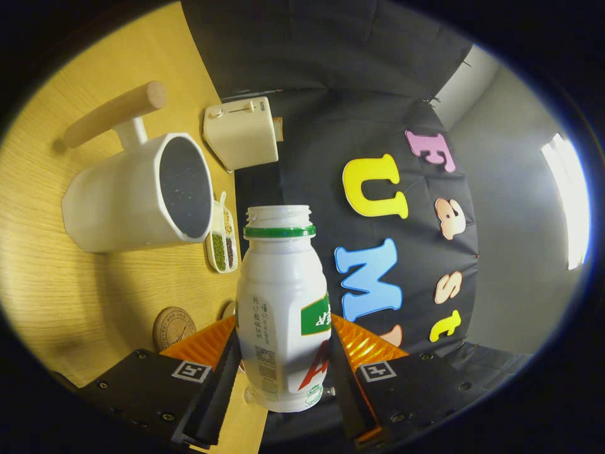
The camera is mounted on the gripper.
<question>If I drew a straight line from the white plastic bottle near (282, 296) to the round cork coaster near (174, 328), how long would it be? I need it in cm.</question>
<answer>approximately 18.1 cm</answer>
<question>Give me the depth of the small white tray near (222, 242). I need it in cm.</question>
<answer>approximately 37.5 cm</answer>
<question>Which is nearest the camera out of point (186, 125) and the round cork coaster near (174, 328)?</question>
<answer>the round cork coaster near (174, 328)</answer>
